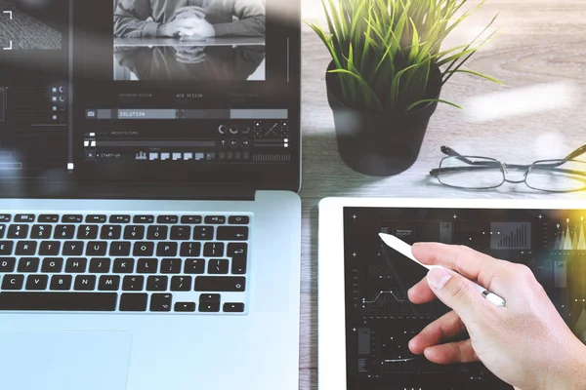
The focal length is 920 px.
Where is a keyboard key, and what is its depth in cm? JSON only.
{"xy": [220, 284], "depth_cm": 76.3}
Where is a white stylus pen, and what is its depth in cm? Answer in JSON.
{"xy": [408, 253], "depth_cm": 77.0}
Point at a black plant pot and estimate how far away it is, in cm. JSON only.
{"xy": [379, 133], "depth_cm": 78.4}
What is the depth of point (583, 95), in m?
0.873
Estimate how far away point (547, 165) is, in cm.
83.4
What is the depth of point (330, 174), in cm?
84.0
